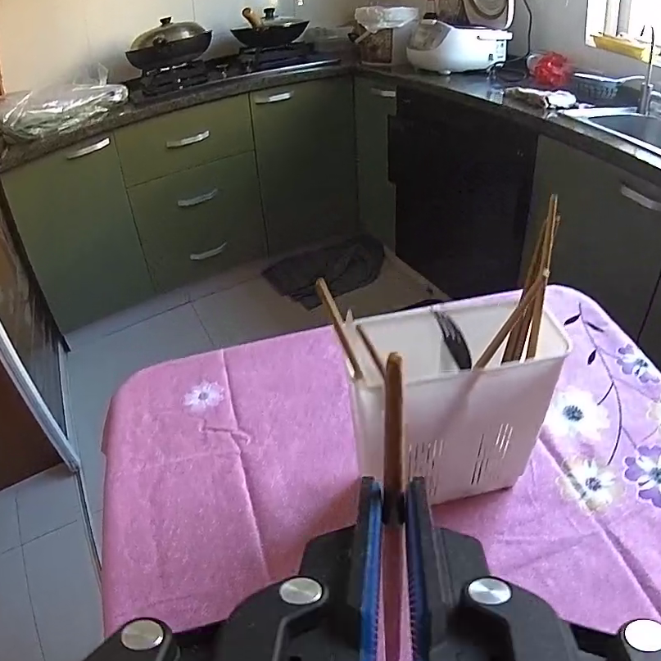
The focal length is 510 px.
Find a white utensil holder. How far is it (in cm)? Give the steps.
Location: (469, 423)
Opposite edges: (352, 416), (555, 386)
Size in the image = sqrt((555 - 352)**2 + (416 - 386)**2) = 205 px
Actual size ~ 13.8 cm
Distance = focal length * actual size / size in the image = 510 * 13.8 / 205 = 34.3 cm
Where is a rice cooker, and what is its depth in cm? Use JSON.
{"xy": [446, 50], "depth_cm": 132.7}
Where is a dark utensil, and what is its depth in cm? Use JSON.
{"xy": [451, 334], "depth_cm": 34.3}
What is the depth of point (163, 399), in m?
0.50
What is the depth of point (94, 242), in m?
1.48
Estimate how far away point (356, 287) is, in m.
1.90
